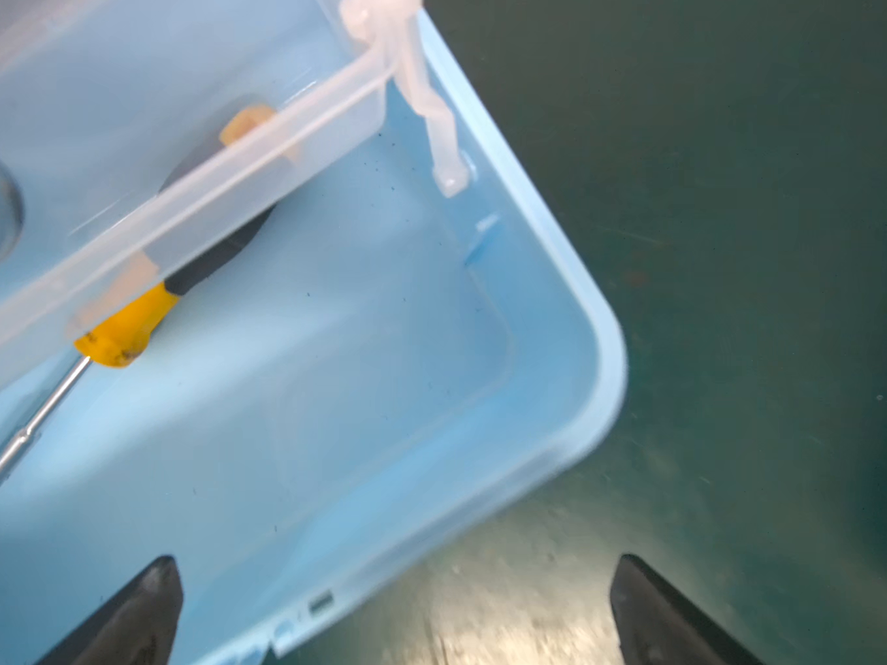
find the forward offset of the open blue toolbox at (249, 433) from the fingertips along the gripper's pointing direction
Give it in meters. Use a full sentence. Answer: The approach depth from the fingertips to the open blue toolbox at (249, 433) is about 0.081 m.
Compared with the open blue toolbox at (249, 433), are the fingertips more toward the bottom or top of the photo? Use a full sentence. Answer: The fingertips are nearer the bottom of the photo than the open blue toolbox at (249, 433).
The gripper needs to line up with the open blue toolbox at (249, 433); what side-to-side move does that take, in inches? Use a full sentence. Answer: Lining my fingers up with the open blue toolbox at (249, 433) takes a sideways move of 2.4 in left.
